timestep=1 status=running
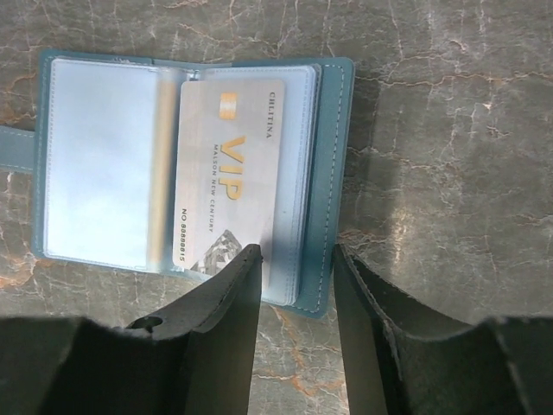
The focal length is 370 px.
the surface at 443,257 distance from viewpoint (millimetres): 166
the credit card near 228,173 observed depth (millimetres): 160
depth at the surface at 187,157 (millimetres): 170
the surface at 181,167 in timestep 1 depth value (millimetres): 172
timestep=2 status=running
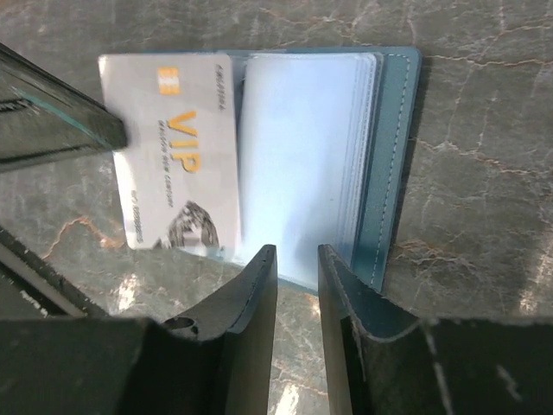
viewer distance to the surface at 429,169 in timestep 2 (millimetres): 138
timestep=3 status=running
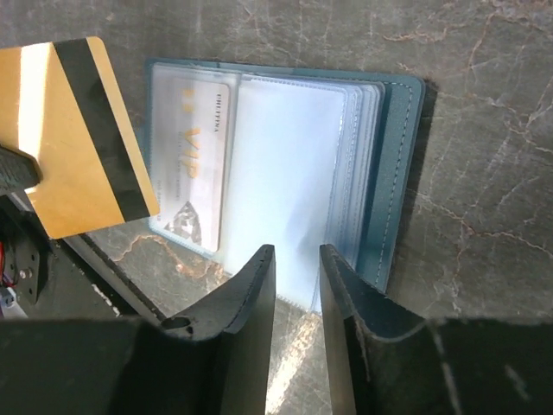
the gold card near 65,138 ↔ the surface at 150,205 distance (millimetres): 47
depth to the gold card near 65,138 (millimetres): 169
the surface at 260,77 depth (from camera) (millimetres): 158
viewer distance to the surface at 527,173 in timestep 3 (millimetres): 117
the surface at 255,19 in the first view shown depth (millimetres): 173
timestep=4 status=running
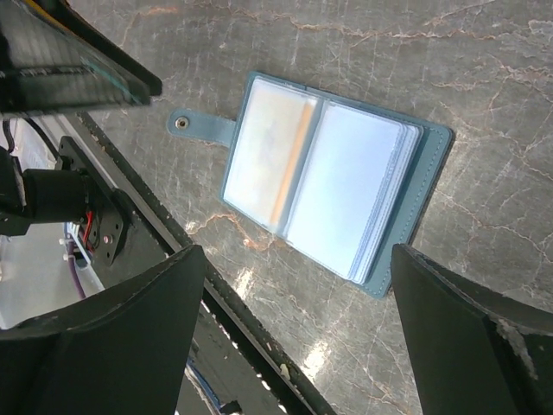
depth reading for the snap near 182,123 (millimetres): 287
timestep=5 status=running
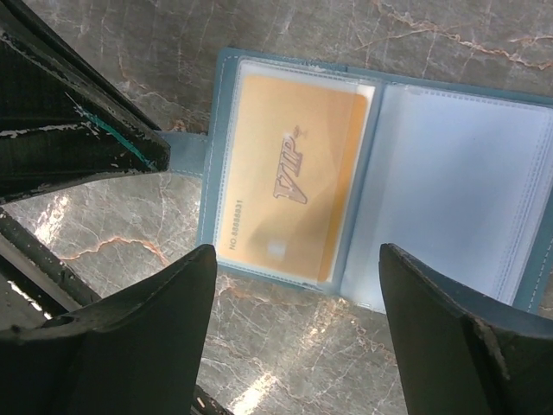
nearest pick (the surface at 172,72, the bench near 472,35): bench near 472,35
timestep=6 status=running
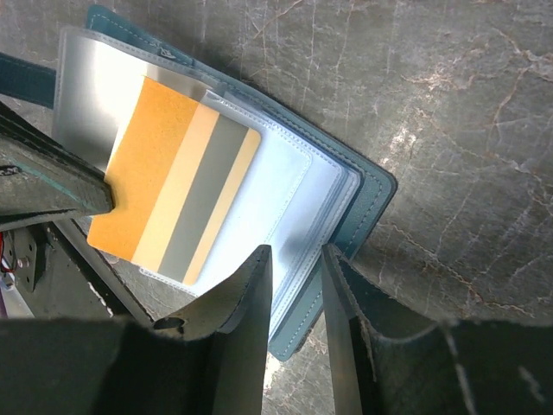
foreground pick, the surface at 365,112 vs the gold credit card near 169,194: surface at 365,112
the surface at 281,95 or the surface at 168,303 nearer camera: surface at 281,95
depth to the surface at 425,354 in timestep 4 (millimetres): 107
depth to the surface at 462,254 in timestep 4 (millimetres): 188
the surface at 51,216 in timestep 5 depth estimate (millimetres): 220
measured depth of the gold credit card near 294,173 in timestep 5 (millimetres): 165
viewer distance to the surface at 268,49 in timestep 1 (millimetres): 174
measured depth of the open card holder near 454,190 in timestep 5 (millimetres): 147
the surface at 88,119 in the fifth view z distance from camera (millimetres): 135
